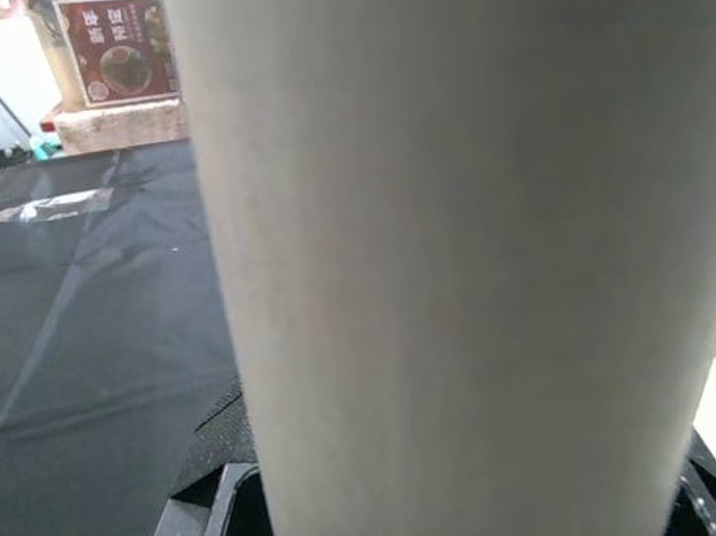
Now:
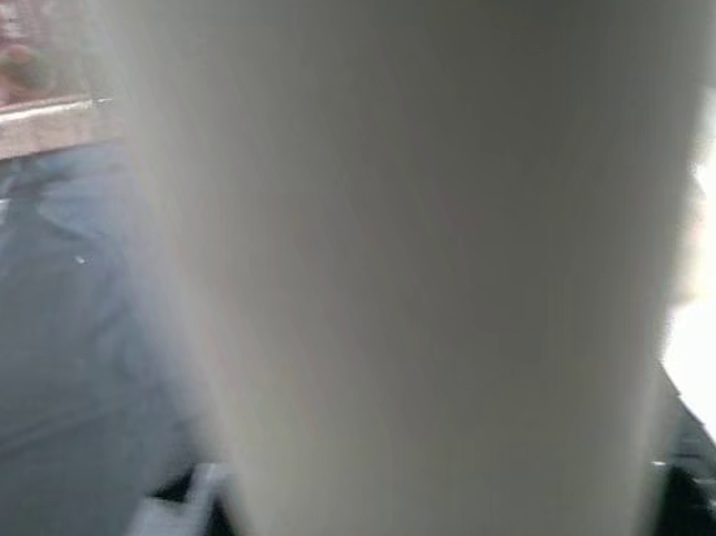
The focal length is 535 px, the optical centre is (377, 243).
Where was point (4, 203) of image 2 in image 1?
[108, 191]
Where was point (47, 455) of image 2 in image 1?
[148, 417]
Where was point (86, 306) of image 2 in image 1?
[179, 292]
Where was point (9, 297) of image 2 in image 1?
[114, 276]
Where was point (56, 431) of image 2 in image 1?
[155, 397]
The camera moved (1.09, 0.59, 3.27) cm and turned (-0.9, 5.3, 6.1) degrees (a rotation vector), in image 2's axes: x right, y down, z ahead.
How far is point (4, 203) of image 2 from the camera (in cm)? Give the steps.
Match in image 1: (108, 191)
Lens distortion: small
Without the rotation = (108, 191) rotated by (0.9, -5.3, -6.1) degrees = (38, 213)
Shift in x = 38 - 4 = 34 px
Pixels from centre = 38 - 377 = -339 px
Depth = (focal length * move right - pixels from centre * move ahead) / shift = (535 * 1.09 - (-339) * 3.27) / 34 = (583.15 - (-1108.53)) / 34 = 1691.68 / 34 = 49.8 cm
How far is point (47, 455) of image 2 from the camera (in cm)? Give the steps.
Match in image 1: (148, 417)
Lens distortion: small
Without the rotation = (148, 417) rotated by (0.9, -5.3, -6.1) degrees = (109, 442)
Shift in x = 109 - 47 = 62 px
Pixels from centre = 109 - 377 = -268 px
Depth = (focal length * move right - pixels from centre * move ahead) / shift = (535 * 1.09 - (-268) * 3.27) / 62 = (583.15 - (-876.36)) / 62 = 1459.51 / 62 = 23.5 cm
